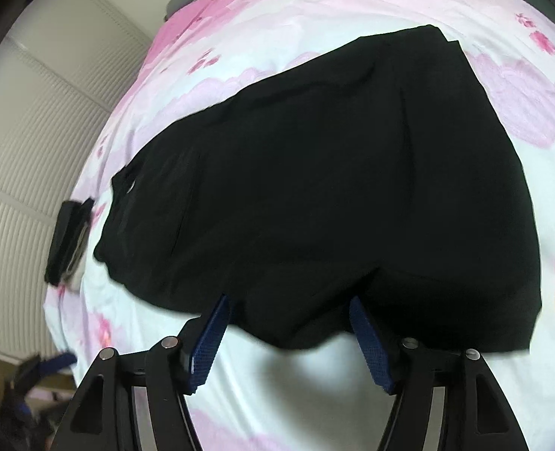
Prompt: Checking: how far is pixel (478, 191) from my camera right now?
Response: around 9.8 centimeters

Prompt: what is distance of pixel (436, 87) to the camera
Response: around 12.4 centimeters

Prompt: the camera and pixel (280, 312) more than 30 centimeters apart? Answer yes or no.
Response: no

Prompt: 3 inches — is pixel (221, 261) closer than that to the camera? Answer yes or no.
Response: no

